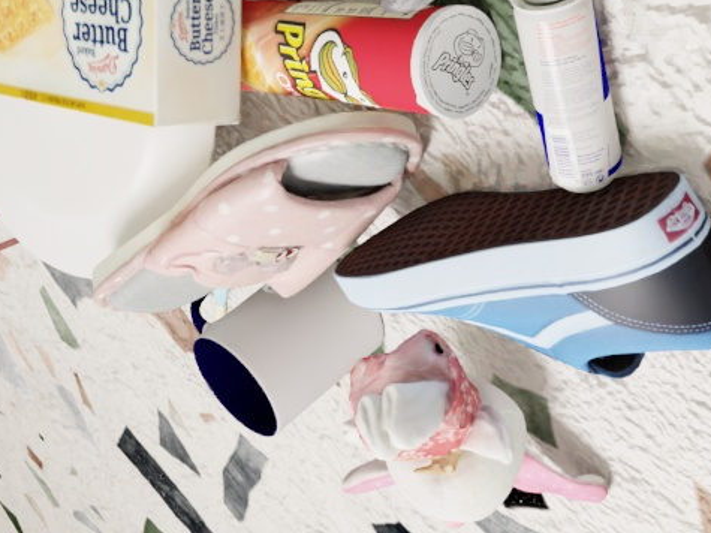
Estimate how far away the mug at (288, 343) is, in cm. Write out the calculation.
Edges: (216, 398), (343, 293)
Real span across the view: about 10.7 cm
Apparent span = sqrt((343 - 216)^2 + (398 - 293)^2) = 165 px
Focal length: about 1370 px
Depth = focal length * real span / apparent span = 1370 * 10.7 / 165 = 88.8 cm
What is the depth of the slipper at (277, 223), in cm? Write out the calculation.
Edges: (149, 312), (380, 112)
Real span across the view: about 17.4 cm
Apparent span = sqrt((380 - 149)^2 + (312 - 112)^2) = 306 px
Depth = focal length * real span / apparent span = 1370 * 17.4 / 306 = 77.9 cm
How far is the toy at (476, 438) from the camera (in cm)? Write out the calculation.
Edges: (407, 337), (599, 502)
Real span across the view: about 13.8 cm
Apparent span = sqrt((599 - 407)^2 + (502 - 337)^2) = 253 px
Depth = focal length * real span / apparent span = 1370 * 13.8 / 253 = 74.7 cm
